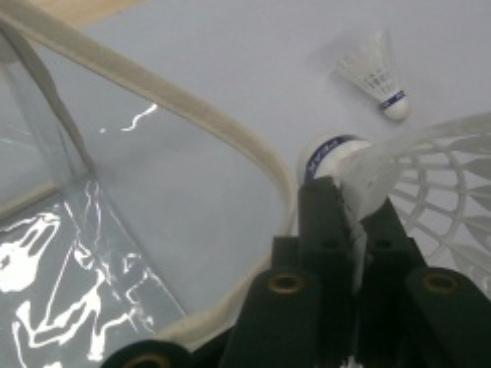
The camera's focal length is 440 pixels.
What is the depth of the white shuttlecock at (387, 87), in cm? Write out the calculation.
Real span ≈ 7.6 cm
Endpoints: (360, 49), (407, 114)
Span in the image = √((407 − 360)² + (114 − 49)²) = 80 px
Depth = focal length × real span / span in the image = 440 × 7.6 / 80 = 41.8 cm
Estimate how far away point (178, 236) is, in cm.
33.5
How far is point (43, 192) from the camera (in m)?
0.32
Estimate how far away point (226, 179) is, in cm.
36.2
